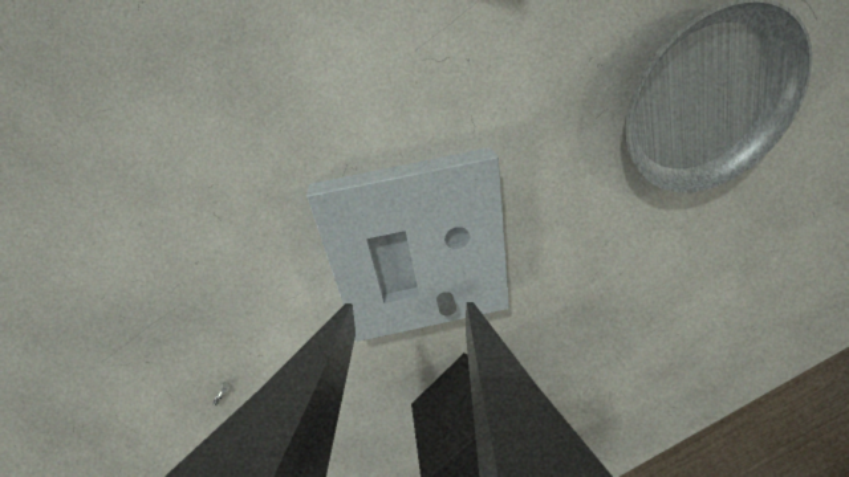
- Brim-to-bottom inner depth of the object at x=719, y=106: 1.0 cm
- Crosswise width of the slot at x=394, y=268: 1.8 cm
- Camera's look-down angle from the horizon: 59 degrees
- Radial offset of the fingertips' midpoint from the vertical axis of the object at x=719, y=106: 15.5 cm
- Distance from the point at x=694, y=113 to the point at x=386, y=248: 15.6 cm
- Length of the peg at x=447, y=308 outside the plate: 0.8 cm
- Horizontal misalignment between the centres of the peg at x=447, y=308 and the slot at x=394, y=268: 3.3 cm
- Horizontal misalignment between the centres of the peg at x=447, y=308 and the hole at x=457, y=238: 3.6 cm
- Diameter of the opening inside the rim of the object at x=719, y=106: 8.0 cm
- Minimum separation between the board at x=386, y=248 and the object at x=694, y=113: 5.8 cm
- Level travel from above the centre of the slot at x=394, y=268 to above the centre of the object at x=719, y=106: 16.1 cm
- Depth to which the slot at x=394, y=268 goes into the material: 0.7 cm
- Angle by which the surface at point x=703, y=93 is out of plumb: 90 degrees
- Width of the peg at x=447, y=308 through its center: 0.9 cm
